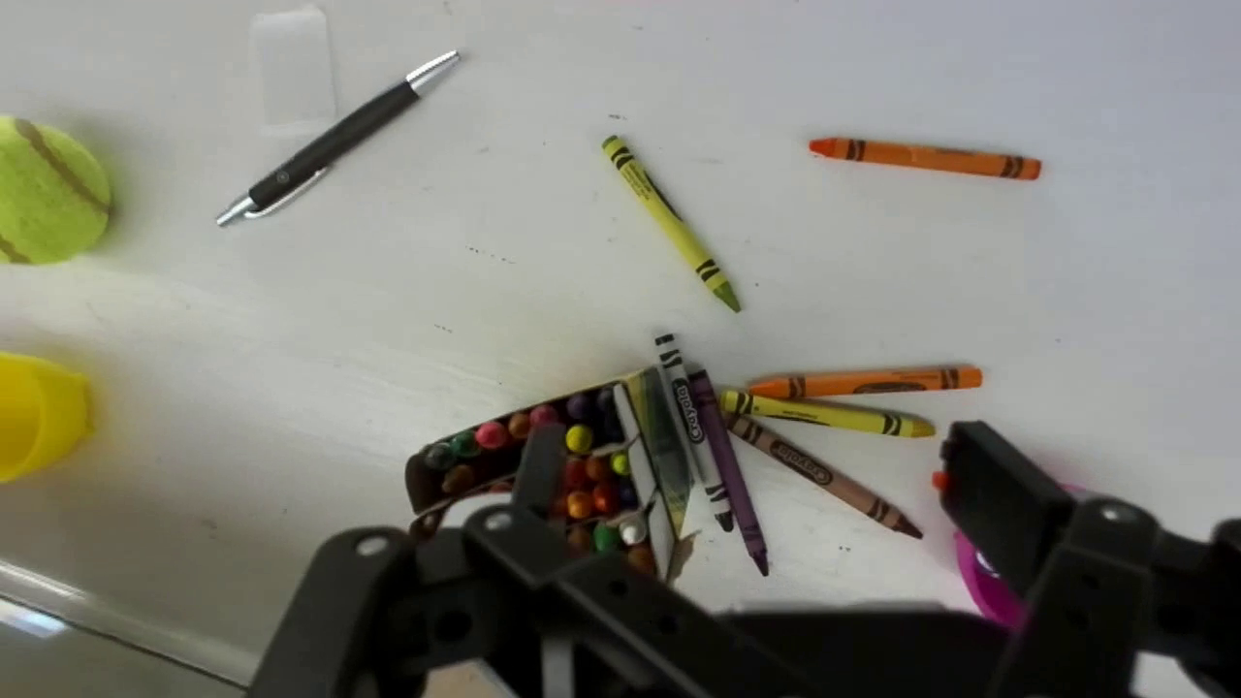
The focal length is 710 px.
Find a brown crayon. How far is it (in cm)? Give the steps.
Position in the image: (790, 457)
Endpoints: (725, 415), (922, 535)
Size in the image = sqrt((922 - 725)^2 + (535 - 415)^2) = 231 px
True size: about 9.4 cm
Distance from the camera = focal length * true size / size in the image = 710 * 9.4 / 231 = 28.9 cm
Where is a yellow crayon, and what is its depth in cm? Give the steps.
Position in the image: (618, 153)
Endpoints: (607, 138), (738, 312)
Size in the image = sqrt((738 - 607)^2 + (312 - 138)^2) = 218 px
True size: about 9.2 cm
Distance from the camera = focal length * true size / size in the image = 710 * 9.2 / 218 = 30.0 cm
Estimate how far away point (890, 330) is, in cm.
29.4
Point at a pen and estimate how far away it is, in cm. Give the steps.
Position in the image: (303, 171)
Endpoints: (240, 217), (458, 52)
Size in the image = sqrt((458 - 240)^2 + (217 - 52)^2) = 273 px
True size: about 12.7 cm
Distance from the camera = focal length * true size / size in the image = 710 * 12.7 / 273 = 33.0 cm
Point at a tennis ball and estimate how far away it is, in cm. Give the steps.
Position in the image: (53, 177)
Endpoints: (55, 130), (55, 262)
Size in the image = 262 - 130 = 132 px
True size: about 5.7 cm
Distance from the camera = focal length * true size / size in the image = 710 * 5.7 / 132 = 30.7 cm
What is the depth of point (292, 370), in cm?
33.6
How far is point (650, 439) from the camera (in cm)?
22.7
